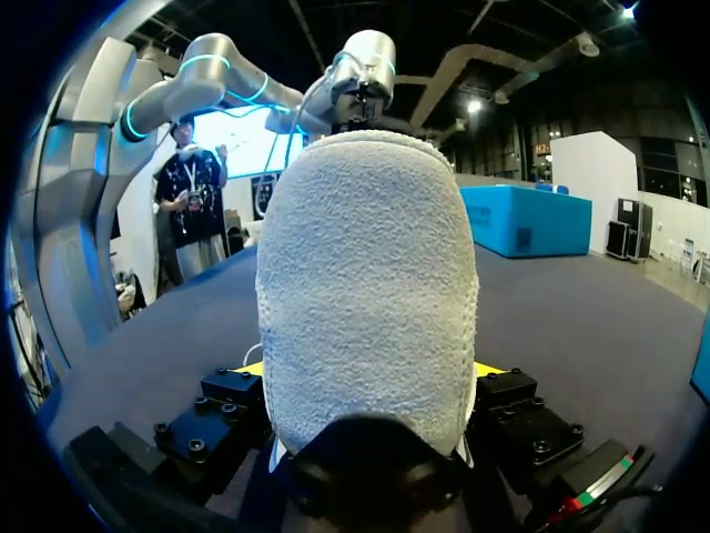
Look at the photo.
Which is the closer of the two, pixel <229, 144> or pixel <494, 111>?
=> pixel <229, 144>
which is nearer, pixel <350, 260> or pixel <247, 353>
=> pixel <350, 260>
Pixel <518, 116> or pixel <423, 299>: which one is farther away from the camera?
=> pixel <518, 116>
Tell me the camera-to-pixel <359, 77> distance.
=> about 9 inches
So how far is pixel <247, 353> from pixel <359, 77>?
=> about 14 inches
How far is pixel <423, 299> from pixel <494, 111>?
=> about 289 inches
